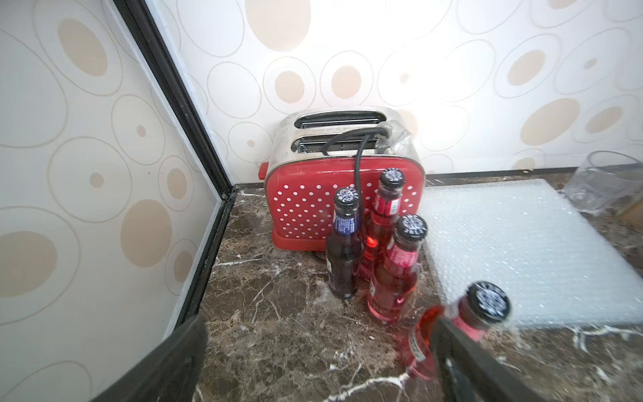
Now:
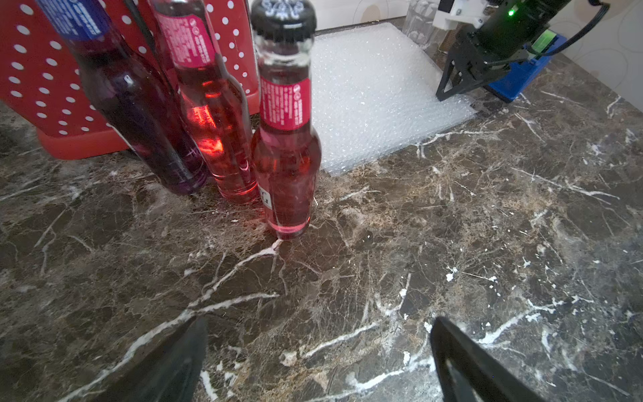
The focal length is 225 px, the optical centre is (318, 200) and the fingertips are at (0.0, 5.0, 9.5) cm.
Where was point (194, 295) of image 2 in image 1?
[333, 390]
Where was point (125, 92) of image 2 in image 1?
[346, 254]
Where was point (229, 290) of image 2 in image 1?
[359, 401]
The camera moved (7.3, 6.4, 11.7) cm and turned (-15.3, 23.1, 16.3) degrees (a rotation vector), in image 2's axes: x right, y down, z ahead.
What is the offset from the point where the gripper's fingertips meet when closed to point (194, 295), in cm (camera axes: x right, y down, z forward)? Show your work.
Same point in image 1: (333, 390)
Lens distortion: small
Corrected for the turn = (333, 390) rotated by (15.3, -23.1, -16.3) degrees = (284, 308)
Shift in x = 284 − 194 = 90 px
Pixels from centre = 284 − 318 = -34 px
Depth = (focal length × move right − pixels from centre × move ahead) ÷ shift = (225 × 7.3 − (-34) × 11.7) ÷ 90 = (1642.5 − (-397.8)) ÷ 90 = 2040.3 ÷ 90 = 22.7 cm
Right of the camera ≈ -12.5 cm
Down from the camera ≈ 9.0 cm
From the fingertips = (right, down, depth) − fingertips = (-12.5, 9.0, 22.7) − (0.0, 5.0, 9.5) = (-12.5, 4.0, 13.2) cm
Would closing now pinch that exact spot? no
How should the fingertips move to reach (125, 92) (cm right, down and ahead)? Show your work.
Same point in image 1: (346, 254)
Lens distortion: small
Corrected for the turn = (346, 254) rotated by (15.3, -23.1, -16.3) degrees = (260, 197)
Shift in x = 260 − 125 = 135 px
Pixels from centre = 260 − 318 = -58 px
Depth = (focal length × move right − pixels from centre × move ahead) ÷ shift = (225 × 7.3 − (-58) × 11.7) ÷ 135 = (1642.5 − (-678.6)) ÷ 135 = 2321.1 ÷ 135 = 17.2 cm
Right of the camera ≈ -14.8 cm
Down from the camera ≈ -7.8 cm
From the fingertips = (right, down, depth) − fingertips = (-14.8, -7.8, 17.2) − (0.0, 5.0, 9.5) = (-14.8, -12.8, 7.7) cm
Would closing now pinch that exact spot? no
